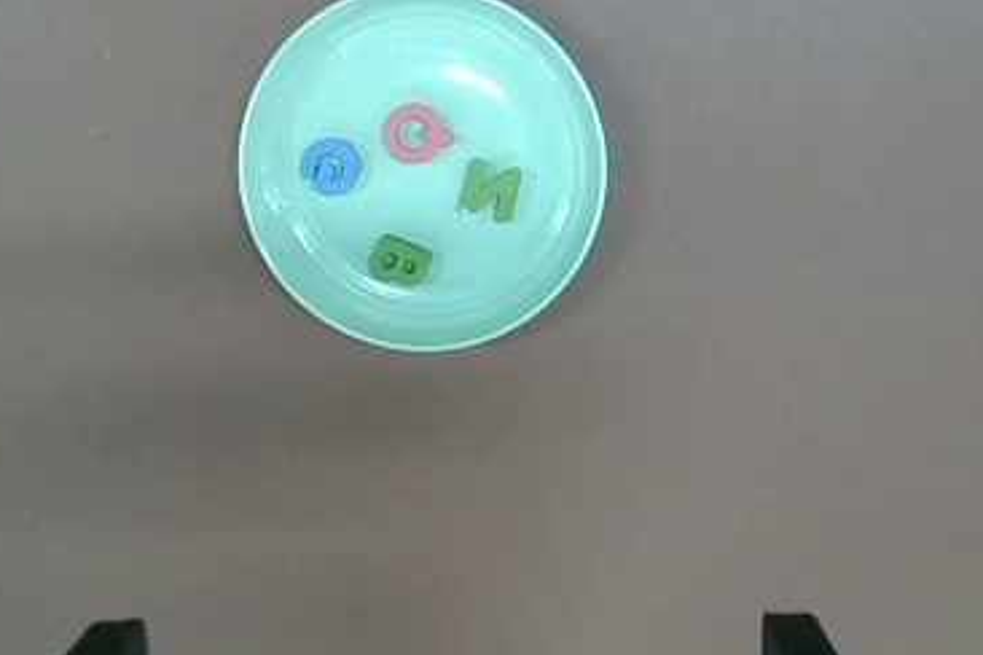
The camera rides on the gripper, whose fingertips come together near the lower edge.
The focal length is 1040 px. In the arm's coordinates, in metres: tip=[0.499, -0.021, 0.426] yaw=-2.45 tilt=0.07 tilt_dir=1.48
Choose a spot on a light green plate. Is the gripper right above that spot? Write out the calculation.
Light green plate: at (420, 146)
Where the gripper would land: (534, 239)
Error right in the picture ≈ -0.063 m
Error up in the picture ≈ 0.053 m
Picture right, in the arm's axes = (cos(yaw), sin(yaw)) = (cos(-2.45), sin(-2.45)) = (-0.770, -0.638)
Picture up, in the arm's axes = (-sin(yaw), cos(yaw)) = (0.638, -0.770)
Move = error right * picture right + error up * picture up = -0.063 * (-0.770, -0.638) + 0.053 * (0.638, -0.770) = (0.082, -0.001) m
New position = tip + move = (0.499, -0.021) + (0.082, -0.001) = (0.581, -0.022) m
Length of the move = sqrt(0.082^2 + (-0.001)^2) = 0.082 m
Lined up (within 0.02 m)? 0.082 >= 0.02, so no
